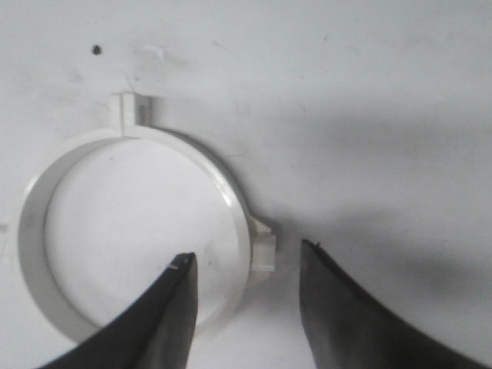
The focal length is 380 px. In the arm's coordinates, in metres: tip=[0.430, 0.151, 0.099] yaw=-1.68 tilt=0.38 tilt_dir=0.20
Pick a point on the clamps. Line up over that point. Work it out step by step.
Clamps: pixel (135, 237)
Spot straight below the gripper: (268, 242)
Error right in the image ≈ -0.071 m
Error up in the image ≈ 0.001 m
Image right, in the arm's axes = (cos(yaw), sin(yaw)) = (cos(-1.68), sin(-1.68)) = (-0.109, -0.994)
Image up, in the arm's axes = (-sin(yaw), cos(yaw)) = (0.994, -0.109)
Move = error right * image right + error up * image up = -0.071 * (-0.109, -0.994) + 0.001 * (0.994, -0.109) = (0.009, 0.070) m
Target = tip + move = (0.430, 0.151) + (0.009, 0.070) = (0.439, 0.221) m
Length of the move = sqrt(0.009^2 + 0.070^2) = 0.071 m
Lined up before the move (within 0.02 m)? 0.071 >= 0.02, so no
